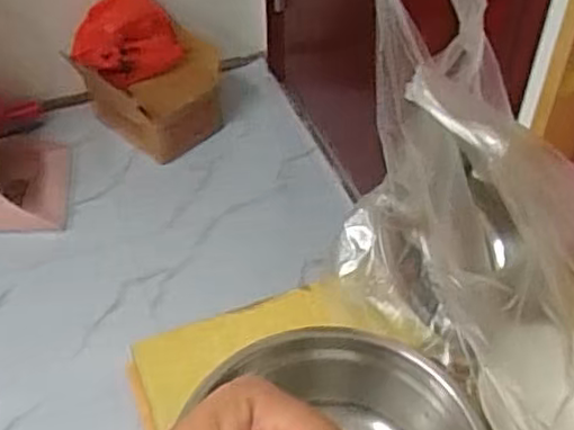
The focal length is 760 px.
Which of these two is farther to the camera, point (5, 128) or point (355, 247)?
point (5, 128)

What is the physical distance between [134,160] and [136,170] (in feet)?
0.143

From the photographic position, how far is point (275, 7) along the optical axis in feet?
6.752

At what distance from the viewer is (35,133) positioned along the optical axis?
6.752ft

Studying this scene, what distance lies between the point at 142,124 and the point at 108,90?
118mm

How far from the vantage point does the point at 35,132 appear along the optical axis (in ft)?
6.769

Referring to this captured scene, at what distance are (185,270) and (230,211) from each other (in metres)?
0.184

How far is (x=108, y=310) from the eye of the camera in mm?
1688

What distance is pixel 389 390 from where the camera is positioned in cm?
64.4

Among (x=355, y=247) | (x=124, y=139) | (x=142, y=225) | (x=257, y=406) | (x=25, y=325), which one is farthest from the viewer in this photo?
(x=124, y=139)

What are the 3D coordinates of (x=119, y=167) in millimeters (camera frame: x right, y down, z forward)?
(-427, -124, 1991)

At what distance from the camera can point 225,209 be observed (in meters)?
1.868

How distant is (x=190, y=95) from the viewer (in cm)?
190.9

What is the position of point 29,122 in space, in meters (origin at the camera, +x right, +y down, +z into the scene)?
(-0.679, -0.247, 2.071)

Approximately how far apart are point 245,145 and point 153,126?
25.4 centimetres

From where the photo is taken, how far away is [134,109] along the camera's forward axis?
1.950 meters

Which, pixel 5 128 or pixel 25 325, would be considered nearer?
pixel 25 325

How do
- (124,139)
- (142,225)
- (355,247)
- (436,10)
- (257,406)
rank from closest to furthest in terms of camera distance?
(257,406) → (436,10) → (355,247) → (142,225) → (124,139)

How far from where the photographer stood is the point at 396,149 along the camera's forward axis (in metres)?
0.560

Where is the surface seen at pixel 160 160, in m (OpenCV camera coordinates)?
(-0.336, -0.146, 2.058)

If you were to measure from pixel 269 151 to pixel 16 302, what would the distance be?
73.0 centimetres

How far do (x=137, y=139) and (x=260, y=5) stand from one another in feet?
2.559

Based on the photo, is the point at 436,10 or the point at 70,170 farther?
the point at 70,170
